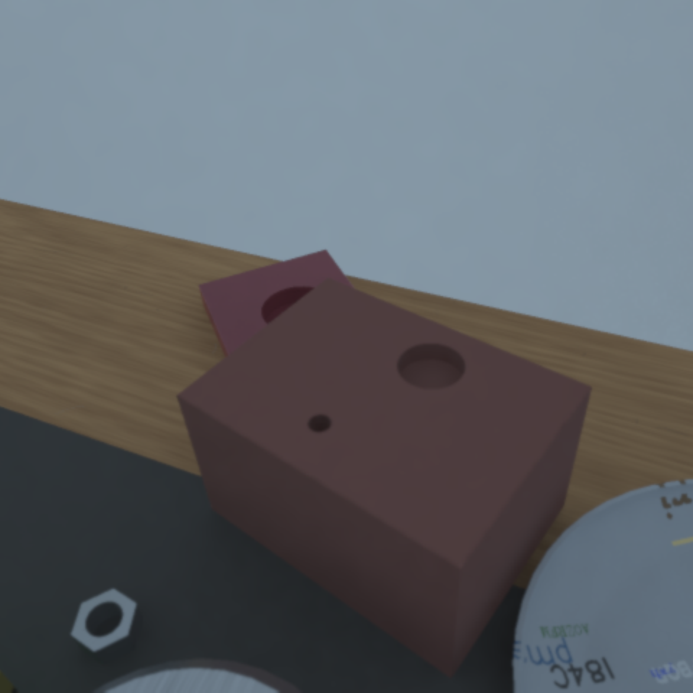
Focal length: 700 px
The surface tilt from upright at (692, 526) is 68°.
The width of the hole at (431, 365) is 0.8 inches.
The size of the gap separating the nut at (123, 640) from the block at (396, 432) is 1.5 inches.
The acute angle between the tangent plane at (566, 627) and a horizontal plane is 21°.
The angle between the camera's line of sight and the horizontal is 41°.
